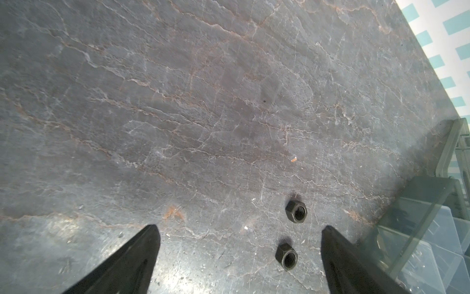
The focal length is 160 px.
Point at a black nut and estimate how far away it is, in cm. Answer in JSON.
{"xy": [286, 254], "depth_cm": 17.3}
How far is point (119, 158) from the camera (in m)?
0.13
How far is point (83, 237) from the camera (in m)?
0.12
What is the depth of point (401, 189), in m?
0.27
